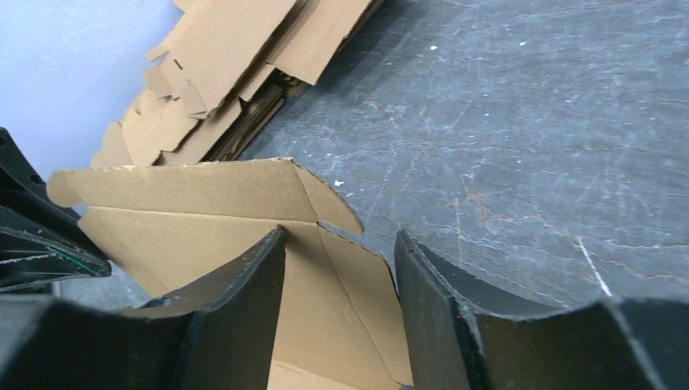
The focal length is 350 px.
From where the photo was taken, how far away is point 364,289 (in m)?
0.16

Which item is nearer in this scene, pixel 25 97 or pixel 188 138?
pixel 188 138

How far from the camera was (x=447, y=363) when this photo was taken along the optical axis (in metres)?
0.07

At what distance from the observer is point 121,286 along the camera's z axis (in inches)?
16.91

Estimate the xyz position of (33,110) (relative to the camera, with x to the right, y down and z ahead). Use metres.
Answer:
(-0.563, -0.157, 0.634)

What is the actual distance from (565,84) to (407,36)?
0.21m

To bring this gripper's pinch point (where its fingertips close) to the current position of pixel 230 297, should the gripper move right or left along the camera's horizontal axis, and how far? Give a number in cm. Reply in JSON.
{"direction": "left", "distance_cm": 2.3}

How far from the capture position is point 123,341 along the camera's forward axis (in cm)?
4.3

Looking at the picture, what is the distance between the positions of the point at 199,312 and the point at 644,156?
0.30 meters

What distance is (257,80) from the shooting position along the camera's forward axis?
17.28 inches

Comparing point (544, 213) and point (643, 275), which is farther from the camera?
point (544, 213)

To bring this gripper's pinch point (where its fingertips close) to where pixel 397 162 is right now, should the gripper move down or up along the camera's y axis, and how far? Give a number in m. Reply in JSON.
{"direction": "up", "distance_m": 0.049}

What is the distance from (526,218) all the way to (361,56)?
31.6 cm

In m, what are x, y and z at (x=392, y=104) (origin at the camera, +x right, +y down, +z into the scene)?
(0.055, -0.102, 0.389)

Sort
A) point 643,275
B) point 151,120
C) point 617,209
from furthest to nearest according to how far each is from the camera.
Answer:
1. point 151,120
2. point 617,209
3. point 643,275

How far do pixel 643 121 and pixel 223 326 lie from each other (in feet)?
1.04

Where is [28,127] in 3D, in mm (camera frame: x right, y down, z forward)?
(-579, -127, 640)

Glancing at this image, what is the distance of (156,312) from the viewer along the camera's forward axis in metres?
0.06

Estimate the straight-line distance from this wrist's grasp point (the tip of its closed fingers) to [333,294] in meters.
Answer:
0.04

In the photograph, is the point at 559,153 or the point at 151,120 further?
the point at 151,120

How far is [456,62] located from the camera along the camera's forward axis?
0.38 meters

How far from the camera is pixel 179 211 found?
0.615ft

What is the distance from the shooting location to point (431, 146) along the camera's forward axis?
330mm

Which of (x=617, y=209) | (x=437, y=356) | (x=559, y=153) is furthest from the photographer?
(x=559, y=153)

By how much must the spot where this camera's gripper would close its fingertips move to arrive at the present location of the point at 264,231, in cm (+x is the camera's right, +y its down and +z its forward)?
(-3.6, 0.1, 2.0)

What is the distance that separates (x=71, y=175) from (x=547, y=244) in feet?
1.00

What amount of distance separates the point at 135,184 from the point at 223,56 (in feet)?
1.32
